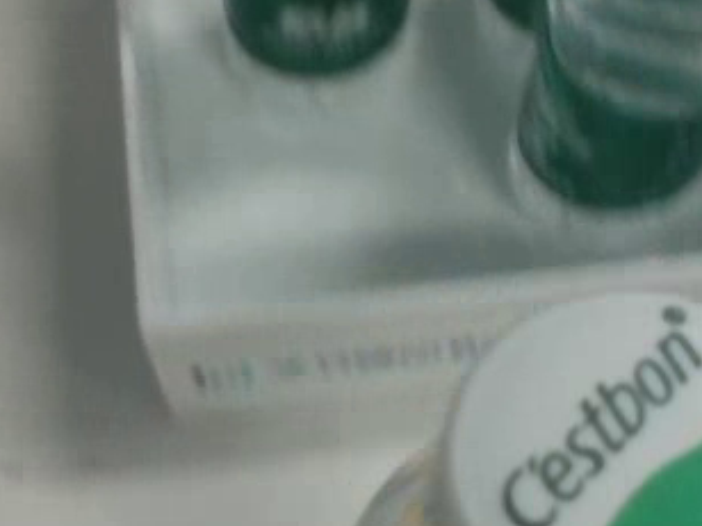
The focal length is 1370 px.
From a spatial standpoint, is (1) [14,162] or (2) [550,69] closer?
(2) [550,69]

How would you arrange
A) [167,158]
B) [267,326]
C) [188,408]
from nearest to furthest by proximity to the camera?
[267,326] < [188,408] < [167,158]

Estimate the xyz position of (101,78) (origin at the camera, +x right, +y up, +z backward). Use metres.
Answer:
(-0.089, 0.065, -0.492)

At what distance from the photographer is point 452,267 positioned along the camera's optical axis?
0.454m

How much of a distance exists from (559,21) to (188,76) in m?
0.164

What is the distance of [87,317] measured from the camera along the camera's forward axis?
45.3 centimetres

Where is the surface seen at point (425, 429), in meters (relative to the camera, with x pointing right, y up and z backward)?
(0.024, -0.053, -0.437)

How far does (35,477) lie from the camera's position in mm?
431

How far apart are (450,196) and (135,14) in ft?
0.427

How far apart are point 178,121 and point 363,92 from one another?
0.064 m

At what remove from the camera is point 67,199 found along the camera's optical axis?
1.548 ft

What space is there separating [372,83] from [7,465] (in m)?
0.179

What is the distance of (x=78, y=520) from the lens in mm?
426

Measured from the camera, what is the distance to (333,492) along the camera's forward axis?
42.8 centimetres

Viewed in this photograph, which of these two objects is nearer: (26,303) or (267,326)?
(267,326)

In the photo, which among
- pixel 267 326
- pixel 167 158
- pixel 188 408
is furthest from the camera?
pixel 167 158

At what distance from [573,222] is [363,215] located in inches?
2.86

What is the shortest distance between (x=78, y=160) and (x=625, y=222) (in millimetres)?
187

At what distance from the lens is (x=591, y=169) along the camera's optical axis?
1.308 ft

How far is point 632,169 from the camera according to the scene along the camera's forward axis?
15.49 inches

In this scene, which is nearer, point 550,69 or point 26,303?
point 550,69

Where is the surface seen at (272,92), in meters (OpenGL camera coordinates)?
(-0.027, 0.058, -0.478)

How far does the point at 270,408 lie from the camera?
0.430 metres
